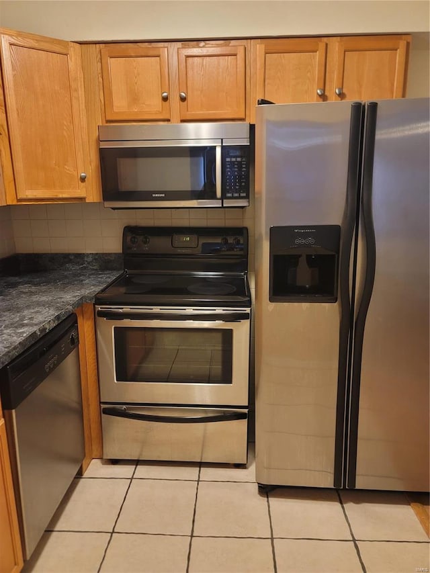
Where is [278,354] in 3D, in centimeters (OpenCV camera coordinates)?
(28, 30, 185)

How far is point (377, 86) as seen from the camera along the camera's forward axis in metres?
2.07

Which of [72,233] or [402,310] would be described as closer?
[402,310]

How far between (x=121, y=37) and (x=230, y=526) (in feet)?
7.83

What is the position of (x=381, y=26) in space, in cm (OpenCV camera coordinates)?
(81, -127, 202)

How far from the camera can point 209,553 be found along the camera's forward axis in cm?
168

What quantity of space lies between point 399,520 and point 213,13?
2.56 metres

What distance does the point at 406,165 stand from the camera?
1609 mm

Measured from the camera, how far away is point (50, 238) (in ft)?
8.68

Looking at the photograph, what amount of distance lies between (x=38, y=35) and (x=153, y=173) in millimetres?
842

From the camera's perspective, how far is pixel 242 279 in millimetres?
2383

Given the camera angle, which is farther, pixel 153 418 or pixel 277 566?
pixel 153 418

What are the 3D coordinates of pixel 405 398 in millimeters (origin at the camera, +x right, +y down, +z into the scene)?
(835, 492, 1815)

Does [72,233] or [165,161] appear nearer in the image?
[165,161]

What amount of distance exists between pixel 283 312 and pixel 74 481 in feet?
4.48

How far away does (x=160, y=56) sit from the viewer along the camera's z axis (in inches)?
82.4

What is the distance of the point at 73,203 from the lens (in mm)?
2607

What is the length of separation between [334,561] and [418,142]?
5.50ft

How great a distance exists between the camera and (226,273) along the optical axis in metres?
2.52

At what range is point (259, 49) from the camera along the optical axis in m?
2.05

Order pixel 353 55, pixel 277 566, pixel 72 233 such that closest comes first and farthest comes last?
1. pixel 277 566
2. pixel 353 55
3. pixel 72 233

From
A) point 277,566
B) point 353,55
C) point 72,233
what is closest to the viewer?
point 277,566

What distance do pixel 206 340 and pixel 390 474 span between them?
1051 mm
